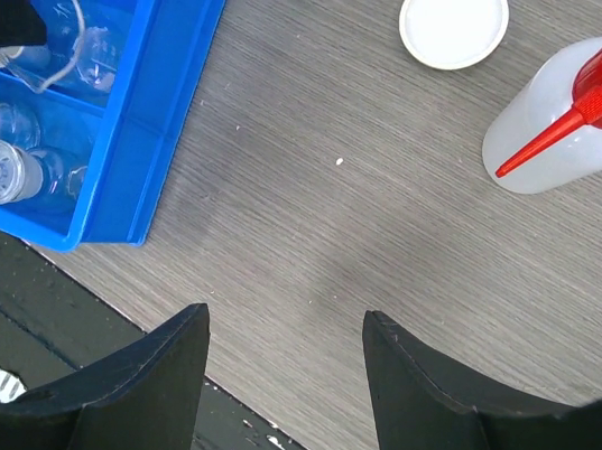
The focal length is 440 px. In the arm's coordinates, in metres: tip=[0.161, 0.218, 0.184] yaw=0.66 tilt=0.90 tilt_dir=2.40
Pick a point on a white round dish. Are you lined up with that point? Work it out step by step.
White round dish: at (453, 28)
Where the gripper would land, going straight down: (338, 294)
Gap right in the image ≈ 0.077 m
Gap up in the image ≈ 0.174 m
Image right, in the arm's axes = (cos(yaw), sin(yaw)) = (cos(0.66), sin(0.66)) = (0.790, 0.613)
Image up, in the arm's axes = (-sin(yaw), cos(yaw)) = (-0.613, 0.790)
Move = gap right × image right + gap up × image up = 0.077 × (0.790, 0.613) + 0.174 × (-0.613, 0.790) = (-0.046, 0.185) m
New position = tip + move = (0.161, 0.218) + (-0.046, 0.185) = (0.115, 0.403) m
Length of the move = √((-0.046)² + 0.185²) = 0.191 m
Lined up (within 0.02 m)? 0.191 ≥ 0.02, so no
